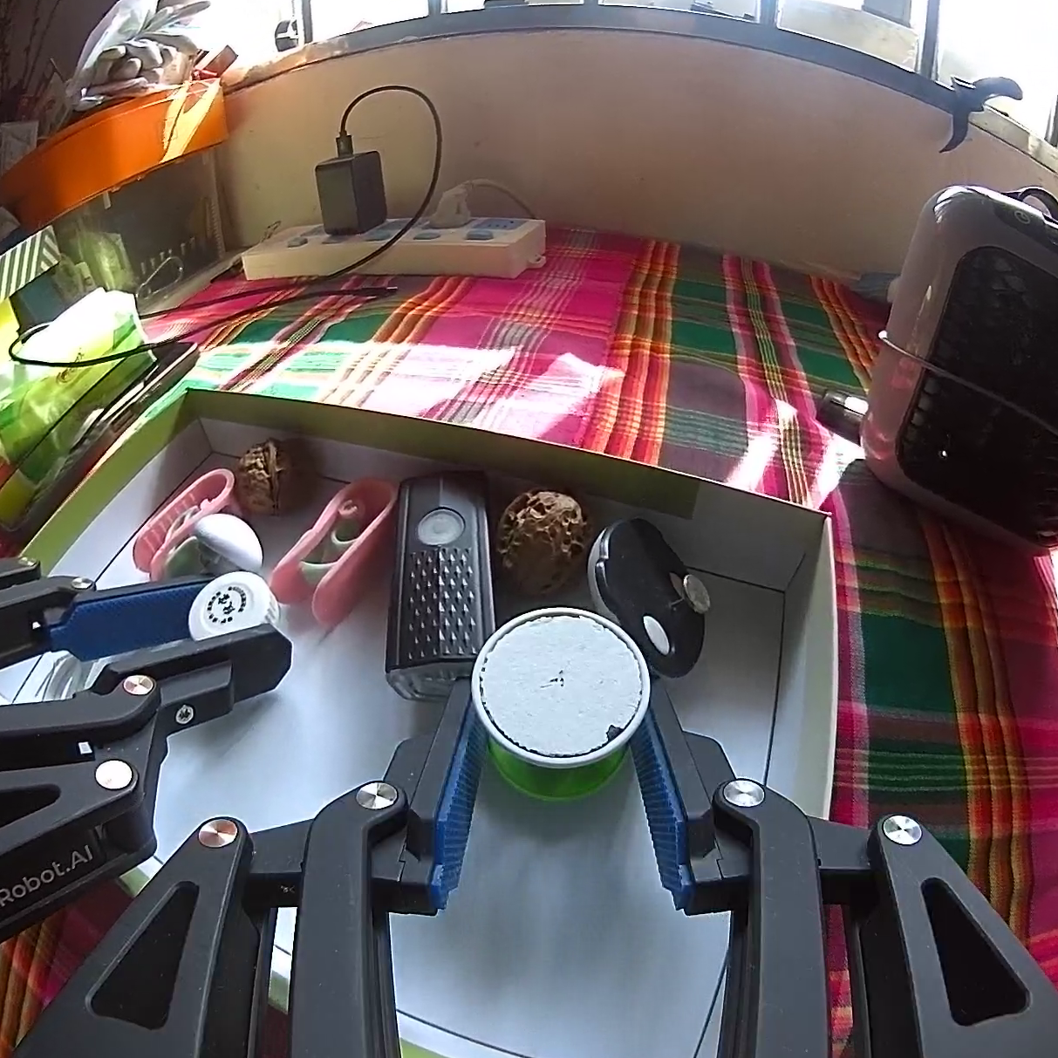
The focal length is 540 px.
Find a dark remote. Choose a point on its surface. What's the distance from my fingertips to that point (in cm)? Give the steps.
Where the fingertips would meet: at (557, 705), depth ≈ 12.9 cm
Dark remote: at (442, 584), depth ≈ 13.0 cm
Forward = object depth - fingertip depth = 13.0 - 12.9 = 0.1 cm
Right of the fingertips ≈ -2.8 cm
Down from the fingertips ≈ -3.0 cm
Total distance = √(forward² + right² + down²) = √(0.1² + (-2.8)² + (-3.0)²) = 4.1 cm
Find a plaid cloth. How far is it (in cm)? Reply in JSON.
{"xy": [980, 719], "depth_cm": 12.7}
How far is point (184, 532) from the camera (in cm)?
14.9
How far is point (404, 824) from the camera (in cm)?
7.5
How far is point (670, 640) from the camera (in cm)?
12.2
